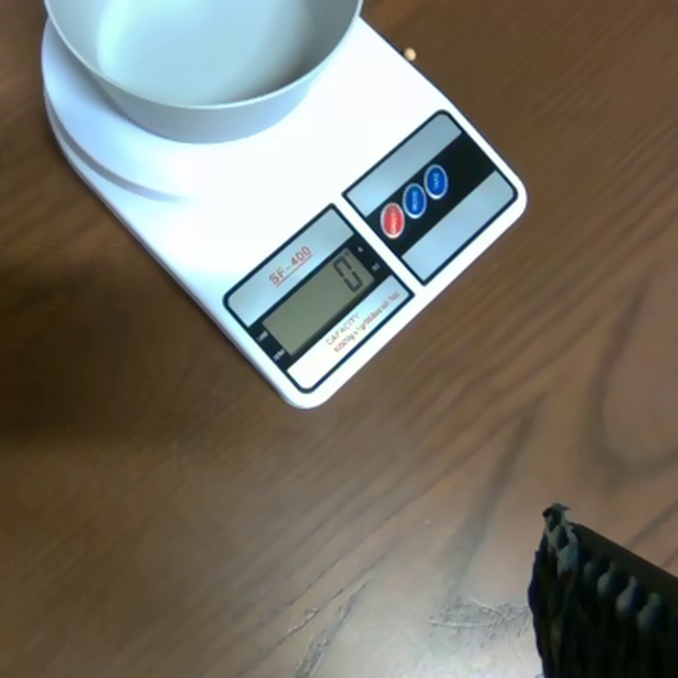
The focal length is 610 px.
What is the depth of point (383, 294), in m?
0.27
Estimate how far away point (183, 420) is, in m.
0.27
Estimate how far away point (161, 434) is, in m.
0.27
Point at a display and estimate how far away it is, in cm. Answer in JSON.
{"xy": [343, 281], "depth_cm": 26.9}
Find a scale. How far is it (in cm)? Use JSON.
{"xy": [313, 225], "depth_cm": 27.0}
